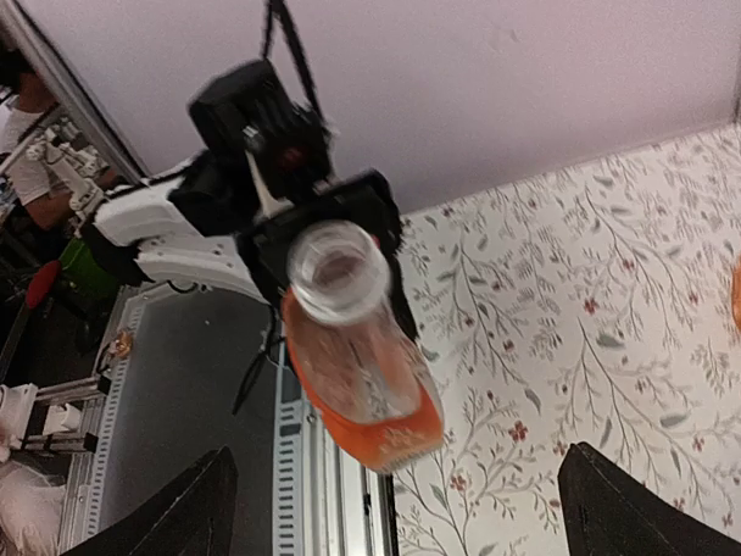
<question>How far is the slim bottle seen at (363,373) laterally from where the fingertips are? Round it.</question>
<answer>1 cm left</answer>
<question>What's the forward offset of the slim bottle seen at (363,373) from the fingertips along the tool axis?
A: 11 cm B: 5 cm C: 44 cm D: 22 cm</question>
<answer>B</answer>
